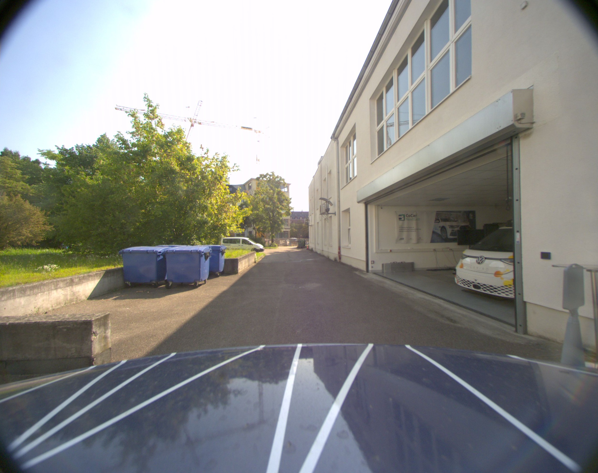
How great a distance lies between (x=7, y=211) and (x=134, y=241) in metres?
5.99

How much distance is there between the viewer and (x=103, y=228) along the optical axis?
10278 mm

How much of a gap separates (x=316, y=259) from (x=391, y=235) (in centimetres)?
864

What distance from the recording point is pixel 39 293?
450 cm

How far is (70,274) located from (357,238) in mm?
10836

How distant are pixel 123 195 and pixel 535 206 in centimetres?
1356

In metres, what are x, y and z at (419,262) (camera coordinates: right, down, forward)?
(5.52, 1.07, 9.70)

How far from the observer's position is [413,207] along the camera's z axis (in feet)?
30.9

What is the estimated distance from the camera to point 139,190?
38.7ft

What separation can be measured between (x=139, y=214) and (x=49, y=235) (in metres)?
3.94

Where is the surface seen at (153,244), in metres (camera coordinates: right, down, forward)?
(-7.00, 0.27, 10.07)

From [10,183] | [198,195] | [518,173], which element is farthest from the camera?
[10,183]

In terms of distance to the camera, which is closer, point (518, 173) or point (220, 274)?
point (518, 173)

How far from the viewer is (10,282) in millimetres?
5206

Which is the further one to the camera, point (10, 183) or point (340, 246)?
point (10, 183)

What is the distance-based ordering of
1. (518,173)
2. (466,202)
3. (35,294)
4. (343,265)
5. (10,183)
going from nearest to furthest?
(518,173) < (35,294) < (466,202) < (343,265) < (10,183)

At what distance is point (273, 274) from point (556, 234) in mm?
9026

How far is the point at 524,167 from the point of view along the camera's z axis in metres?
3.20

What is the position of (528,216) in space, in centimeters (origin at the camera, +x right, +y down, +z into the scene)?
(344, -33, 316)

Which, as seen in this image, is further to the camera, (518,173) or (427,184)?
(427,184)

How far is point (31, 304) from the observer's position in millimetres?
4342

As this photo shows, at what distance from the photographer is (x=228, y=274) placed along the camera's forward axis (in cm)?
943

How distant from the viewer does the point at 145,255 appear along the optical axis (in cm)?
656
